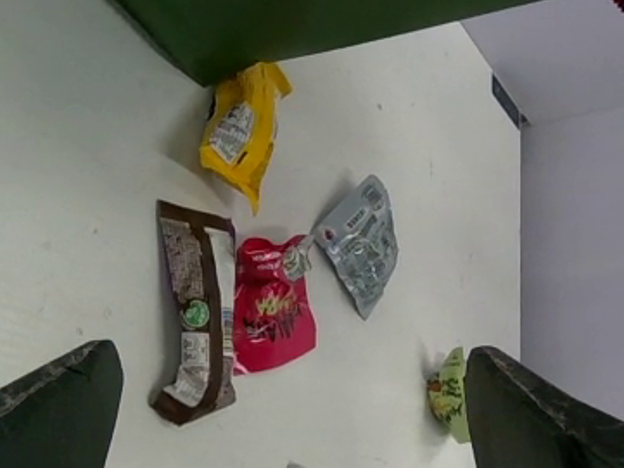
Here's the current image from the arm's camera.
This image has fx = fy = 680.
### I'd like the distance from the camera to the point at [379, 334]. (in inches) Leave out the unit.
23.7

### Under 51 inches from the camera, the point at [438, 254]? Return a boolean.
true

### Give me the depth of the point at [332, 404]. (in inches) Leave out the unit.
20.8

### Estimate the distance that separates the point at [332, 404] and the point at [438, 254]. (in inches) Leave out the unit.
9.9

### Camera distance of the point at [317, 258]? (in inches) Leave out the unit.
21.2

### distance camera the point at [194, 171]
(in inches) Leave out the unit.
17.4

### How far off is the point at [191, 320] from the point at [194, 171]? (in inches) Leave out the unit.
4.0

